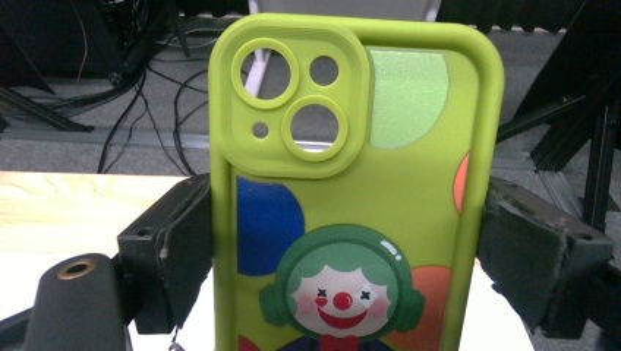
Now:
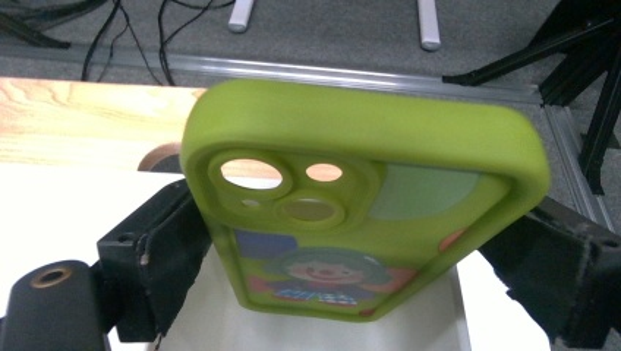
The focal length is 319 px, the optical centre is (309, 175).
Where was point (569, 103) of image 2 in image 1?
[561, 168]
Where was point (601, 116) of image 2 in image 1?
[593, 181]
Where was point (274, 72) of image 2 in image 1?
hidden
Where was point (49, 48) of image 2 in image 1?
[74, 132]
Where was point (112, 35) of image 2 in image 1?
[131, 119]
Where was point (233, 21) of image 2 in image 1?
hidden
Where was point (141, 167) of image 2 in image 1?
hidden
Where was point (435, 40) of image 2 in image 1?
hidden
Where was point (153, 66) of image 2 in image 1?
[167, 145]
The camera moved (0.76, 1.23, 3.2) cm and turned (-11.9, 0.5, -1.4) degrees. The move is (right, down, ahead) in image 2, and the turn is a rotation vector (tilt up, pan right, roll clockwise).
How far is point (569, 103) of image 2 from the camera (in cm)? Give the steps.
In image 1: (561, 168)
Lens distortion: small
With the camera's turn undone = (561, 168) rotated by (11.9, -0.5, 1.4) degrees = (564, 107)
Shift in x = 564 - 569 = -5 px, too small to triangulate
Depth by eye ≈ 111.3 cm
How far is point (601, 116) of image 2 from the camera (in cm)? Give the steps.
In image 1: (593, 181)
Lens distortion: small
With the camera's turn undone = (593, 181) rotated by (11.9, -0.5, 1.4) degrees = (593, 121)
Shift in x = 593 - 601 = -8 px, too small to triangulate
Depth by eye ≈ 90.8 cm
